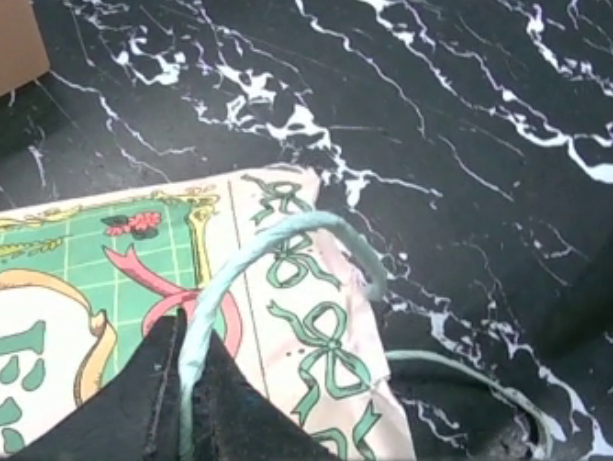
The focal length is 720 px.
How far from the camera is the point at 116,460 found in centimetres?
7.6

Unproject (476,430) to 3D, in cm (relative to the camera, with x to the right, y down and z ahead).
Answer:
(8.1, 9.7, 36.1)

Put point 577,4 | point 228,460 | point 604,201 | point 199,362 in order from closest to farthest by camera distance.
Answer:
point 228,460, point 199,362, point 604,201, point 577,4

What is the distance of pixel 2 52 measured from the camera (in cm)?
37.1

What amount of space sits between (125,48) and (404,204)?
187 millimetres

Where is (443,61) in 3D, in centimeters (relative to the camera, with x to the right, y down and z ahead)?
(7.9, -10.0, 44.5)

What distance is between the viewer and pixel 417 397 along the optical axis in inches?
14.31

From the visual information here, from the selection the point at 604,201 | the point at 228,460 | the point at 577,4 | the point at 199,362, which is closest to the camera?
the point at 228,460

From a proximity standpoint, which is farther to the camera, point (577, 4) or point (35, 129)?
point (577, 4)

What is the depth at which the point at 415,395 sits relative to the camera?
364mm

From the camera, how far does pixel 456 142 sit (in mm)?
424

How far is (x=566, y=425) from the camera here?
369mm

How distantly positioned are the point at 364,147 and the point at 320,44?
7.3 cm

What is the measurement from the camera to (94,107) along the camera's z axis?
0.40 metres

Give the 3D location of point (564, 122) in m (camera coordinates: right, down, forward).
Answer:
(0.146, -0.062, 0.439)

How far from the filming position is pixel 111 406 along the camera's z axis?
0.09 metres

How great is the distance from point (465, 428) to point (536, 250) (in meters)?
0.10

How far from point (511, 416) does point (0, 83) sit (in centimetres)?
32.4

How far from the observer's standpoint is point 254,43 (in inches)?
17.10

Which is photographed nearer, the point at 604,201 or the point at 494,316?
the point at 494,316

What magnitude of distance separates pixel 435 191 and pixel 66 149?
20.6 centimetres

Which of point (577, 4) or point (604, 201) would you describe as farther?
point (577, 4)

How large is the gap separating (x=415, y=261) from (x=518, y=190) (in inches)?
2.92
